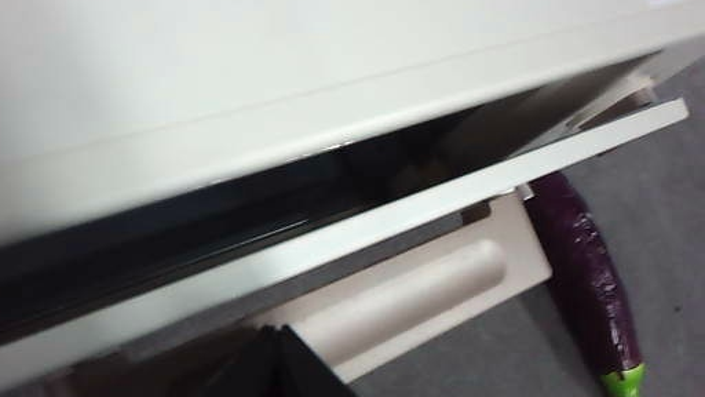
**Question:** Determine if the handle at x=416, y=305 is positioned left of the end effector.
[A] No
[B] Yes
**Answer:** [A] No

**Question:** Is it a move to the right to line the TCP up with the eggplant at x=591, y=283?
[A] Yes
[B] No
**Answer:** [A] Yes

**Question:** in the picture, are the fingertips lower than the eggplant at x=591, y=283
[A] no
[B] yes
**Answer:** [B] yes

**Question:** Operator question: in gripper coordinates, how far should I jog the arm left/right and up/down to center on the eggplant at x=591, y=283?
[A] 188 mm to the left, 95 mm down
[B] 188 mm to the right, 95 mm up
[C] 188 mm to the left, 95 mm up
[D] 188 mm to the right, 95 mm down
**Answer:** [D] 188 mm to the right, 95 mm down

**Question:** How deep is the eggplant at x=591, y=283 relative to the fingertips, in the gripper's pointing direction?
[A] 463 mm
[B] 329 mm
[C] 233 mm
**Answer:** [C] 233 mm

